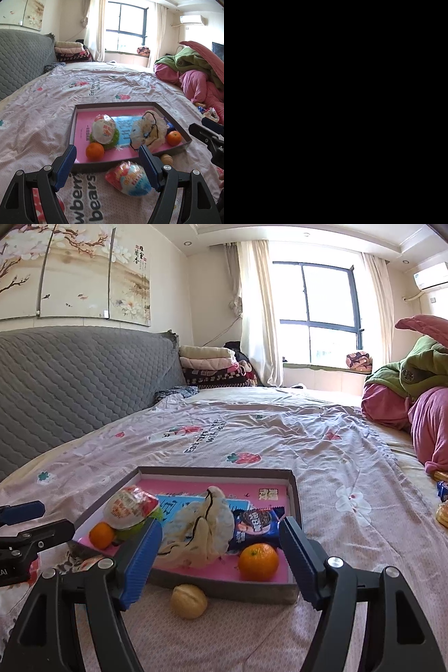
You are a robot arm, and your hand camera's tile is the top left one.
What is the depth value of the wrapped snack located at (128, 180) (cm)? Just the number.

12.9

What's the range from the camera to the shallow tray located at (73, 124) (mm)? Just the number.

279

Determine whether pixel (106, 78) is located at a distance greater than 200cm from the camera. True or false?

False

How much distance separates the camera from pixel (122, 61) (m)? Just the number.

2.713

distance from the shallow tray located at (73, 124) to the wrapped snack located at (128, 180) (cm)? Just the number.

21.0

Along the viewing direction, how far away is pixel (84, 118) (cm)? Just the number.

32.5

